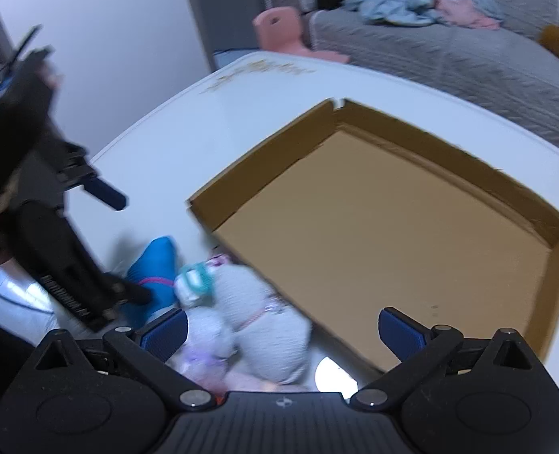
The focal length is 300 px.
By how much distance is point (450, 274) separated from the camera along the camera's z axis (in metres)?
0.196

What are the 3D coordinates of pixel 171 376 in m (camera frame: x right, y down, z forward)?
(-0.026, 0.036, 0.063)

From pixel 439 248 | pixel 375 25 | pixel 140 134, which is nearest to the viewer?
pixel 439 248

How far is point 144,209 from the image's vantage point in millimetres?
301

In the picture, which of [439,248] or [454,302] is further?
[439,248]

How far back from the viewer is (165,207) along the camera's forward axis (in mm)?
296

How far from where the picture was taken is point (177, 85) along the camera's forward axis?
119.2 centimetres

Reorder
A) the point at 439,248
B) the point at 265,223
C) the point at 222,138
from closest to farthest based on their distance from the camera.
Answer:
the point at 439,248, the point at 265,223, the point at 222,138

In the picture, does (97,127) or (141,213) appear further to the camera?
(97,127)

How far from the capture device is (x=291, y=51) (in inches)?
40.17

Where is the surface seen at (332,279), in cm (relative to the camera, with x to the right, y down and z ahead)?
(3.8, 3.8, 21.2)

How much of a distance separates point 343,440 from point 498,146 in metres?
0.372

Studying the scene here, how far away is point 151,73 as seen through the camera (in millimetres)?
1058

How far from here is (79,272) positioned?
163mm

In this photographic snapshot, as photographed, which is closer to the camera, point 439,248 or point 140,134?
point 439,248

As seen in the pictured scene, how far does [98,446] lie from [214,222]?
0.755ft

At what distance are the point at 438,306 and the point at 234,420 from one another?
0.182 metres

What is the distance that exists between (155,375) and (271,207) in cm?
21.3

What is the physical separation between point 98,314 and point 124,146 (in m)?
0.319

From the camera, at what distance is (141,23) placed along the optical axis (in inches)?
35.37

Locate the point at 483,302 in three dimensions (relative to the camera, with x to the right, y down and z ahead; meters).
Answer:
(0.150, 0.053, 0.176)

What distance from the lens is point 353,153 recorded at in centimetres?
29.4

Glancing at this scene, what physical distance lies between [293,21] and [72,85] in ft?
2.849
